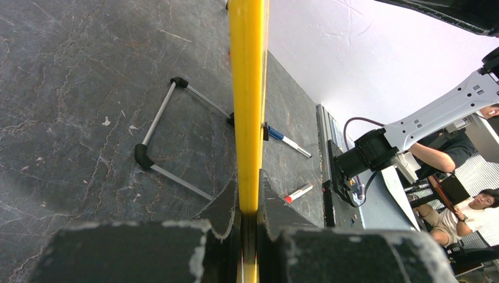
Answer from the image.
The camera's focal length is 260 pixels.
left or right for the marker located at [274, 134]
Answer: right
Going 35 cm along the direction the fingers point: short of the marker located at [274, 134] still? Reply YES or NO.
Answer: NO
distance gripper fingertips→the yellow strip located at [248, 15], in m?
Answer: 0.111
